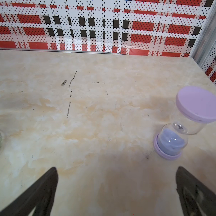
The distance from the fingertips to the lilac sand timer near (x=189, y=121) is ninety-six millimetres.
